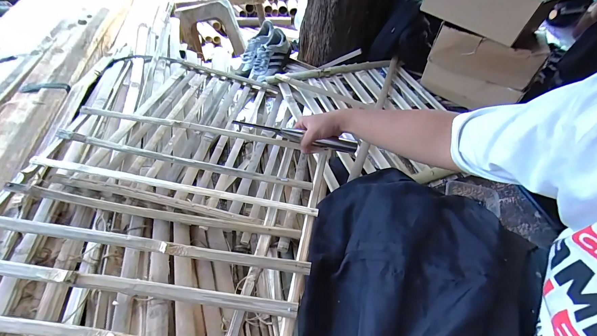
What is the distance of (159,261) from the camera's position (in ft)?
1.537

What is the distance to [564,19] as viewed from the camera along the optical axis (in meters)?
1.240

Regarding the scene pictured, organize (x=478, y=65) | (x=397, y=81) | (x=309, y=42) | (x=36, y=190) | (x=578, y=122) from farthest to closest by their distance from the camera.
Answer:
(x=309, y=42) > (x=397, y=81) > (x=478, y=65) > (x=36, y=190) > (x=578, y=122)

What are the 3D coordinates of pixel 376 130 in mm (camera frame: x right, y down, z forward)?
(145, -70, 496)

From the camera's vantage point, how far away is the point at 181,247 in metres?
0.418

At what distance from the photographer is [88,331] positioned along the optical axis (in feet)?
1.143

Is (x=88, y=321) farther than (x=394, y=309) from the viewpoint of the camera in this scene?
Yes

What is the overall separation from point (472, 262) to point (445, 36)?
66.3 cm

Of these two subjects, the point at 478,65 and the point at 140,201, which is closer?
the point at 140,201

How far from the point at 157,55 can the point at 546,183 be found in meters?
0.989

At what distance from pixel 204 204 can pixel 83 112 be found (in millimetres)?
324

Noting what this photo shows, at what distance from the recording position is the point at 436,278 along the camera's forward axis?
0.376 m

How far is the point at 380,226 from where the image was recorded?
0.428 m

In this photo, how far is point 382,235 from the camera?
41.7 cm

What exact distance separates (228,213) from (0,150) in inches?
19.24

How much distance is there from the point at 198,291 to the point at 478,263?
396 mm

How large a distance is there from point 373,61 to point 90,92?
0.882 metres

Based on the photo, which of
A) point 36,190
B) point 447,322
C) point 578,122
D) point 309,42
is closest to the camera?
point 578,122

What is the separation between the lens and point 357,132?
1.682 feet

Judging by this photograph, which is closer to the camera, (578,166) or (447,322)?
(578,166)

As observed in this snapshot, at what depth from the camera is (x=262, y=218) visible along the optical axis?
1.761 feet

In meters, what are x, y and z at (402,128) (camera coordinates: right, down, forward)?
(0.185, -0.070, 0.470)

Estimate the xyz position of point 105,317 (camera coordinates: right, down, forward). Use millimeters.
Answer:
(-299, 232, 412)
